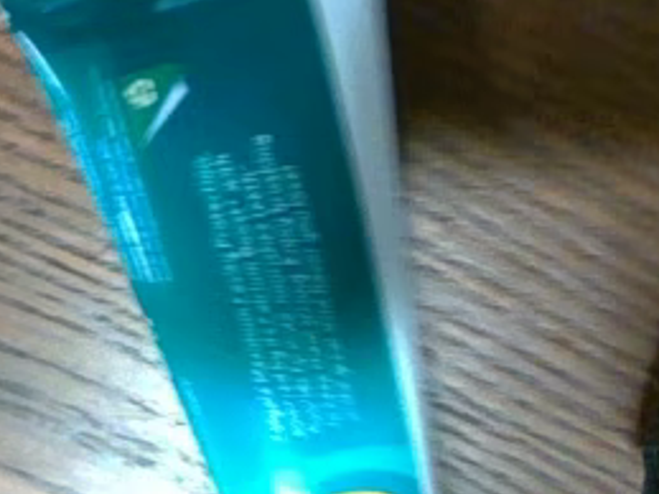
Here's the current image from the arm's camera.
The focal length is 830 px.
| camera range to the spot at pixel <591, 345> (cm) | 10.4 |
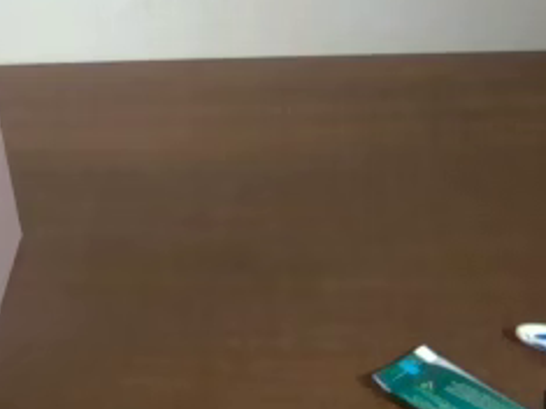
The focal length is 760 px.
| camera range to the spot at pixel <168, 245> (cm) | 41.3 |
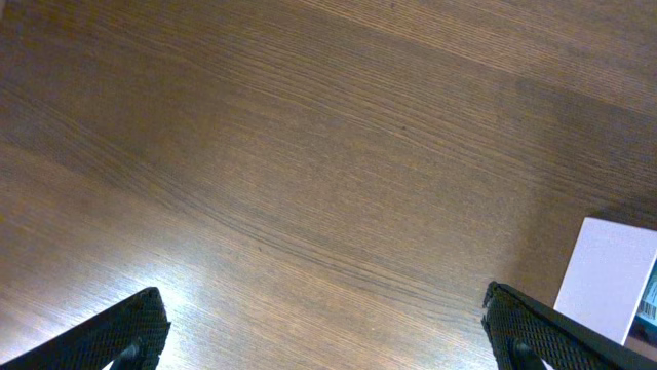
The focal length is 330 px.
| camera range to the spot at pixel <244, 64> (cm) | 38.8 |
